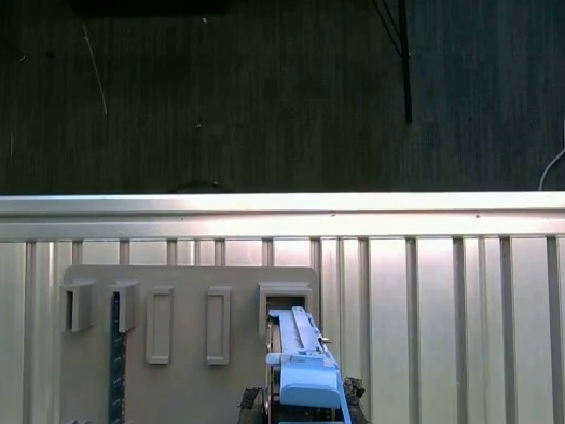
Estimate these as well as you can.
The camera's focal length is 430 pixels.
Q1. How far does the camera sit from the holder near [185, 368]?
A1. 13 in

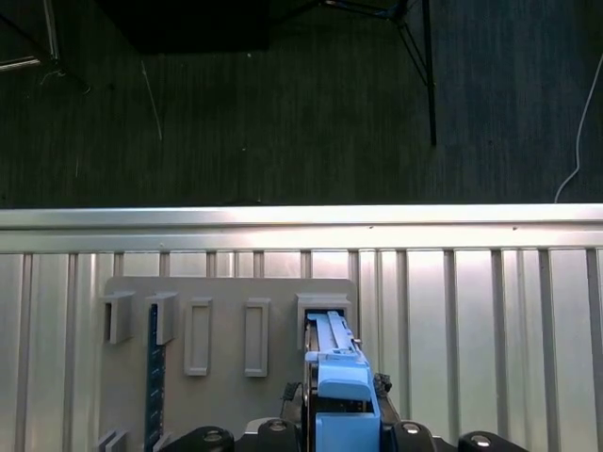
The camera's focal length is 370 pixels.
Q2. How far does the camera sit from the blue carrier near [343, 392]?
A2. 5 in

